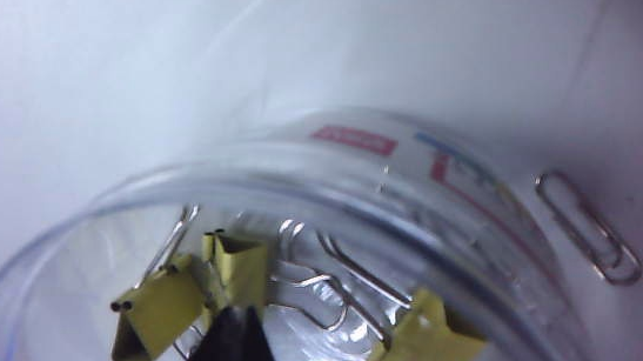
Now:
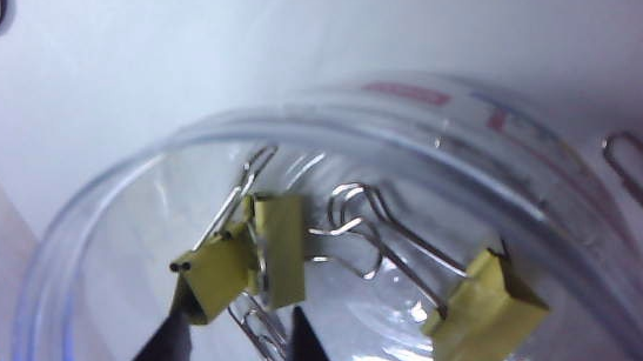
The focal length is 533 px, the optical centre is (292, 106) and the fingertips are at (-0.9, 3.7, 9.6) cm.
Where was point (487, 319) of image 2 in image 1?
[428, 350]
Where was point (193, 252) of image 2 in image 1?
[135, 290]
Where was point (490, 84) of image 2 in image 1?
[433, 121]
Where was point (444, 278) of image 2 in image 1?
[389, 309]
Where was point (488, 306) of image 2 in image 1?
[430, 338]
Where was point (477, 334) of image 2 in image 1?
out of view
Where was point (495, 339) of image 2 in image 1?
out of view
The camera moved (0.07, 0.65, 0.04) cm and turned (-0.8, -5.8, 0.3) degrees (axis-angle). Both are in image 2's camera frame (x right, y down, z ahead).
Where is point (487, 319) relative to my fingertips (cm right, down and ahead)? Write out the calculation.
In image 1: (428, 350)
Lens distortion: small
Corrected for the turn = (428, 350) rotated by (0.8, 5.8, -0.3) degrees = (487, 348)
Parallax in y = 348 - 319 = 29 px
Pixels from centre = 348 - 106 = 242 px
Depth = (focal length × move down - pixels from centre × move ahead) / parallax = (533 × 0.65 - 242 × 0.04) / 29 = (346.45 - 9.68) / 29 = 336.77 / 29 = 11.6 cm
Right of the camera = (x - centre x) × depth / focal length = (487 - 292) × 11.6 / 533 = 4.2 cm
Down from the camera = (y - centre y) × depth / focal length = (319 - 106) × 11.6 / 533 = 4.6 cm
From the fingertips = (right, down, depth) - fingertips = (4.2, 4.6, 11.6) - (-0.9, 3.7, 9.6) = (5.1, 0.9, 2.0) cm
Is that point where the fingertips would close? no
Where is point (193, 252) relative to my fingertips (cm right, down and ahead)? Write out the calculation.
In image 1: (135, 290)
Lens distortion: small
Corrected for the turn = (135, 290) rotated by (0.8, 5.8, -0.3) degrees = (194, 278)
Parallax in y = 278 - 252 = 26 px
Pixels from centre = 278 - 106 = 172 px
Depth = (focal length × move down - pixels from centre × move ahead) / parallax = (533 × 0.65 - 172 × 0.04) / 26 = (346.45 - 6.88) / 26 = 339.57 / 26 = 13.1 cm
Right of the camera = (x - centre x) × depth / focal length = (193 - 292) × 13.1 / 533 = -2.4 cm
Down from the camera = (y - centre y) × depth / focal length = (252 - 106) × 13.1 / 533 = 3.6 cm
From the fingertips = (right, down, depth) - fingertips = (-2.4, 3.6, 13.1) - (-0.9, 3.7, 9.6) = (-1.5, -0.1, 3.5) cm
Is that point where the fingertips would close? no
